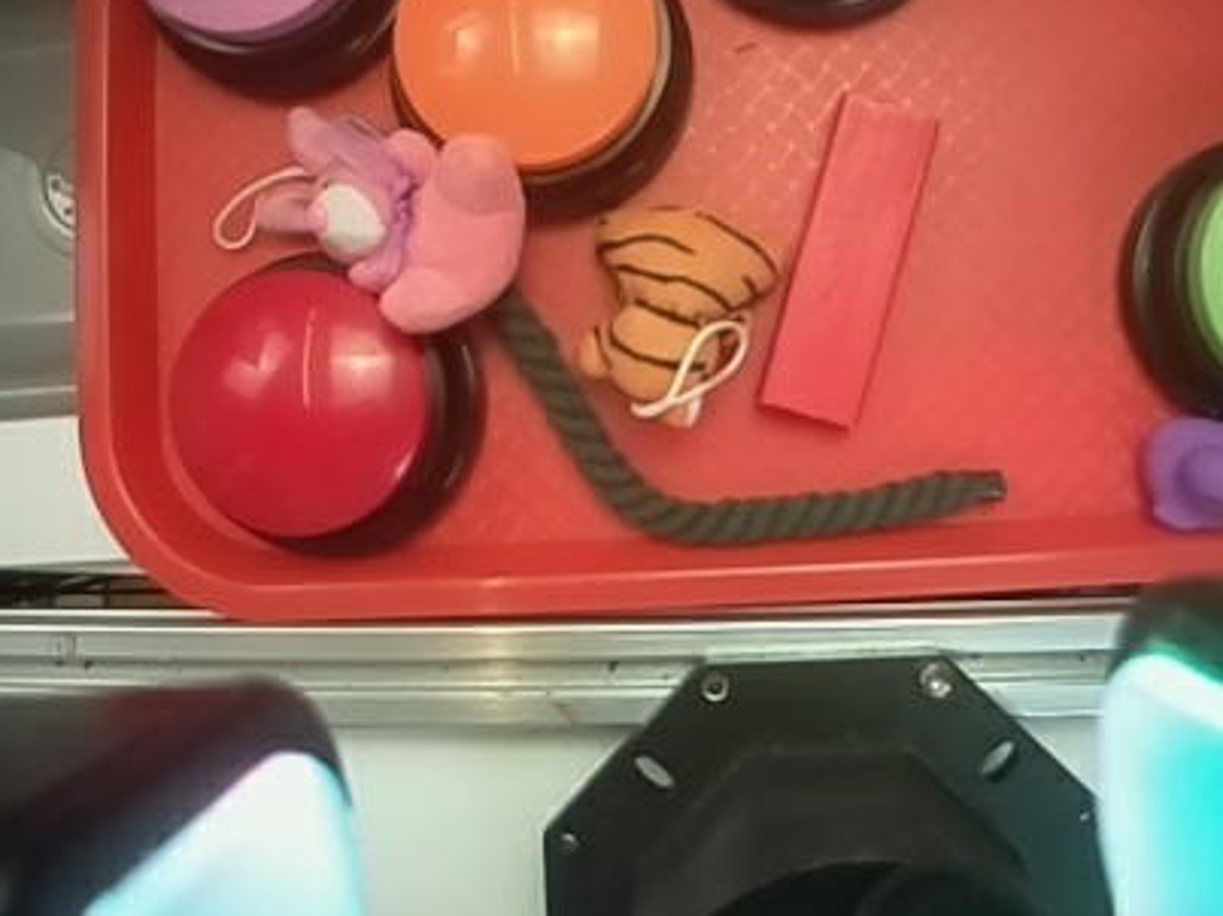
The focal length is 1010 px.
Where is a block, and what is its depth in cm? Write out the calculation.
Location: (881, 144)
Endpoints: (806, 414), (893, 108)
Size in pixels = sqrt((893 - 806)**2 + (414 - 108)**2) = 318 px
Actual size ~ 8.9 cm
Depth = focal length * actual size / size in pixels = 1010 * 8.9 / 318 = 28.3 cm
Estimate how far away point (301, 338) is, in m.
0.251
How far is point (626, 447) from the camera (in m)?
0.287
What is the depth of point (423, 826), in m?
0.279
